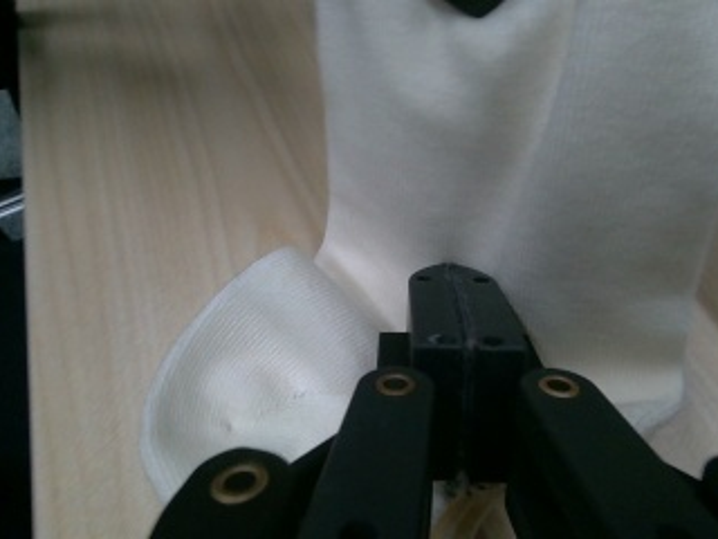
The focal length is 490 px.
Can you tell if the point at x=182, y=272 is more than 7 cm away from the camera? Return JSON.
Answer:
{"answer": true}
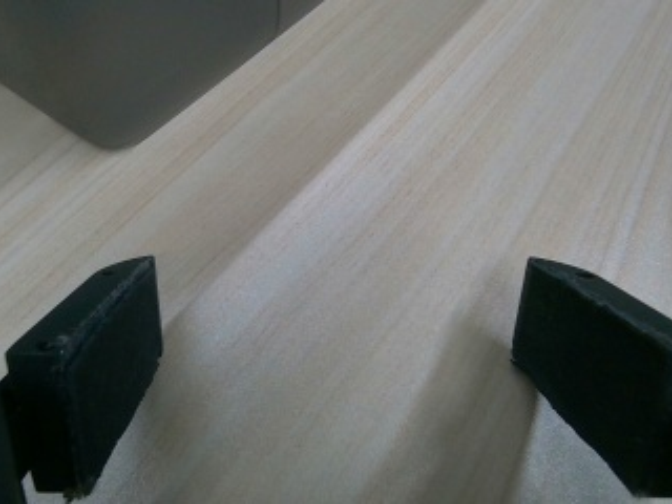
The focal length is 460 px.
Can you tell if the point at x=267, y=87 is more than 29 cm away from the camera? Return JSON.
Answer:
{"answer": false}
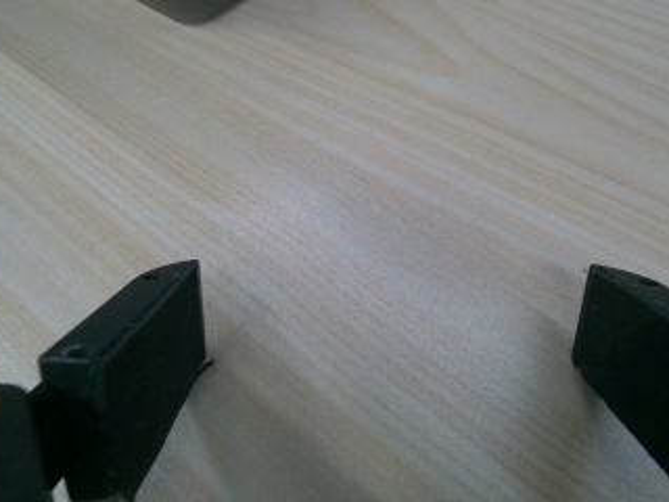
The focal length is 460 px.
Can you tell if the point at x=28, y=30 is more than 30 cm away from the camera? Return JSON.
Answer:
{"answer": false}
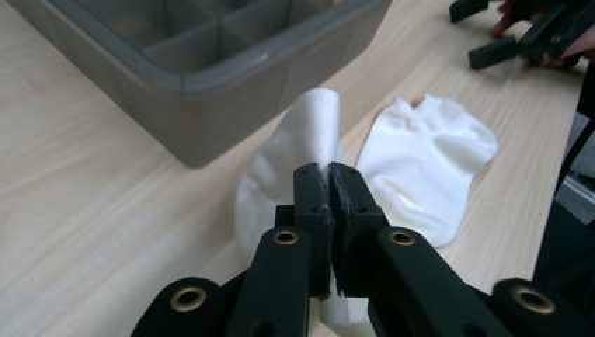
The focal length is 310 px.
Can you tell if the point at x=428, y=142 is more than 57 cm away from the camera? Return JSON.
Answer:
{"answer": false}
